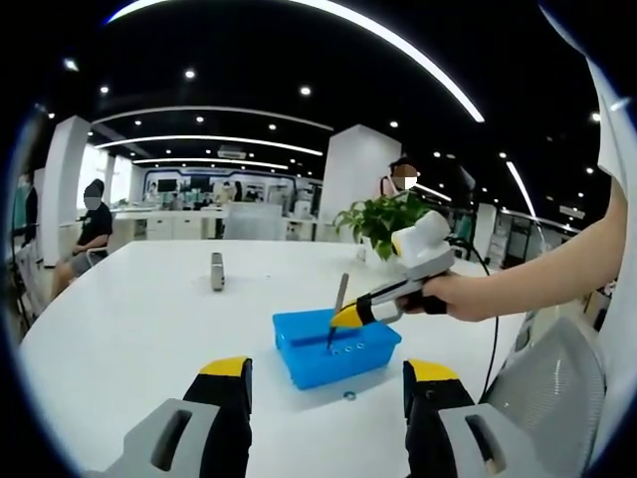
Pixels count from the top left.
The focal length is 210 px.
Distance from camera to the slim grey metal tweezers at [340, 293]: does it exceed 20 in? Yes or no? No
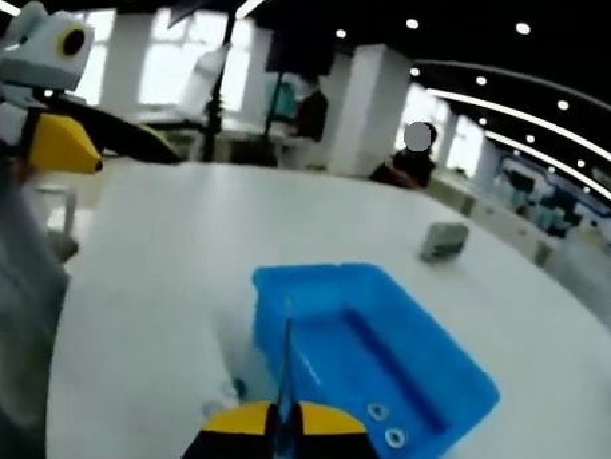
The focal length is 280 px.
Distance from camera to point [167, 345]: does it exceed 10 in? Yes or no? No
